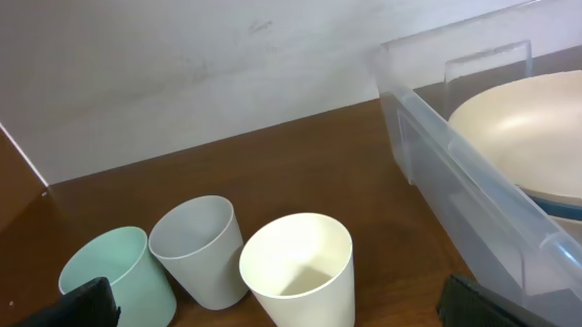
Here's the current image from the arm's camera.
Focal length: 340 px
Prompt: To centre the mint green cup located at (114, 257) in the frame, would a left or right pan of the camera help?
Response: Left

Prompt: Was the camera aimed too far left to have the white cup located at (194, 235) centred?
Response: No

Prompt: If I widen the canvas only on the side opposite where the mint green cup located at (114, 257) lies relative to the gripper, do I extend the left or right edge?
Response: Right

